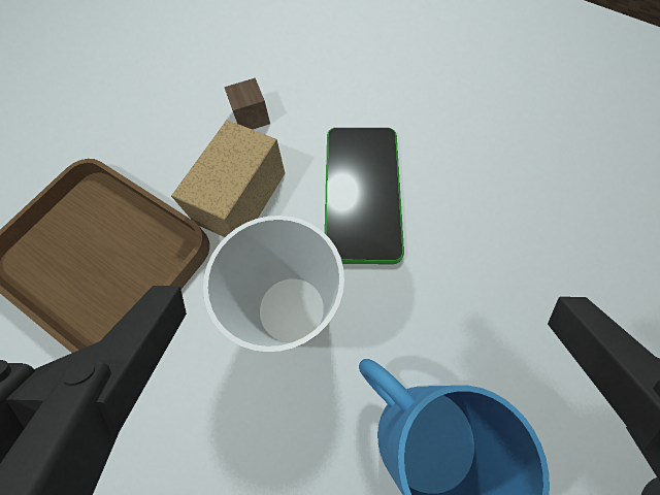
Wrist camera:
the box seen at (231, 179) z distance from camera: 29 cm.
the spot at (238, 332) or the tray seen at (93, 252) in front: The spot at (238, 332).
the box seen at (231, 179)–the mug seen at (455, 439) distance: 27 cm.
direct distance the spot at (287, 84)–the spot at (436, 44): 19 cm.
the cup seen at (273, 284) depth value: 31 cm.
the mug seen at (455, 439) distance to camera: 26 cm.
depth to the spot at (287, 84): 40 cm.
